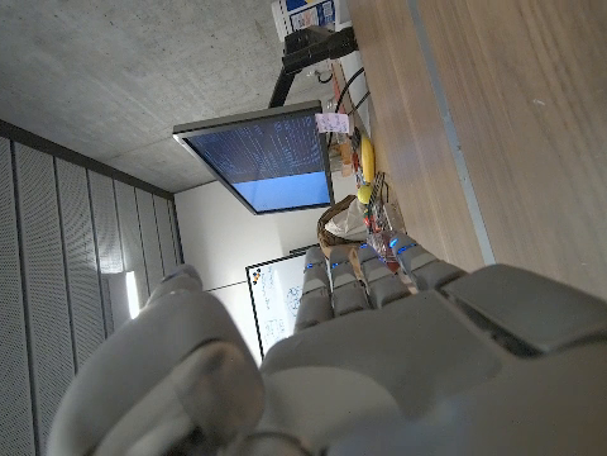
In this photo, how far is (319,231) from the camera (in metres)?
1.413

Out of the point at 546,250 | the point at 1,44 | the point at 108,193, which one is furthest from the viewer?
the point at 108,193

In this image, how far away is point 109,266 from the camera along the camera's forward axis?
1.721m

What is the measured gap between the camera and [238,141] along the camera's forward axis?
0.739 metres

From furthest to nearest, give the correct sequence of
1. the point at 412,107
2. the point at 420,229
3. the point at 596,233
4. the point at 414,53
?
the point at 420,229 → the point at 412,107 → the point at 414,53 → the point at 596,233

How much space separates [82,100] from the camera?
1.351m

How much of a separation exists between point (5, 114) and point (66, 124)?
8.73 inches

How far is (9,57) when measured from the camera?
3.531 ft

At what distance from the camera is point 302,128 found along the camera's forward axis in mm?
705

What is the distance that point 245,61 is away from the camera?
136.5 cm

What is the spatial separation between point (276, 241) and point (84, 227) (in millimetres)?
1359

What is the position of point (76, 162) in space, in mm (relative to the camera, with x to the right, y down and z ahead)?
(-1381, -360, 1681)

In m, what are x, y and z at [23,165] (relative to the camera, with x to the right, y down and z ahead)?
(-1.404, -0.285, 1.377)

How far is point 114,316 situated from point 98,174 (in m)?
0.853

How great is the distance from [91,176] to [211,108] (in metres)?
0.893

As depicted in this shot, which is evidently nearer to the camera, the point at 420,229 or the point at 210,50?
the point at 420,229

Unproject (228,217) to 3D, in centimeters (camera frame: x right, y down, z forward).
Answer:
(-68.6, -8.4, 252.5)

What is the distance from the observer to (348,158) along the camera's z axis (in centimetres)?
161.1

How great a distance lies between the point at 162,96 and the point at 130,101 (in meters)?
0.158

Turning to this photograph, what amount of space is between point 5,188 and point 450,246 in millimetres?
1831

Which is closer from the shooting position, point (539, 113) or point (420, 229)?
point (539, 113)

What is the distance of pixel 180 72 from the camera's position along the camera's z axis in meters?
1.337

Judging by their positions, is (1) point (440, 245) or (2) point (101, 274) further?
(2) point (101, 274)
